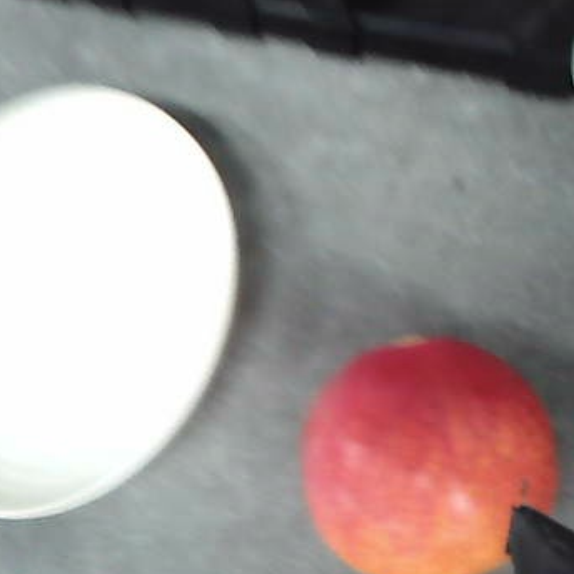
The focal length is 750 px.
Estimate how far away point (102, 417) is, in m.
0.347
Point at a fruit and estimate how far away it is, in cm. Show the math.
Pixel: (426, 438)
Edges: (340, 557), (509, 366)
Span in the image = sqrt((509 - 340)**2 + (557 - 366)**2) = 255 px
True span ~ 8.0 cm
Depth = focal length * true span / span in the image = 750 * 8.0 / 255 = 23.5 cm
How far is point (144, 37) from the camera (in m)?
0.399
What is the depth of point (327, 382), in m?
0.312
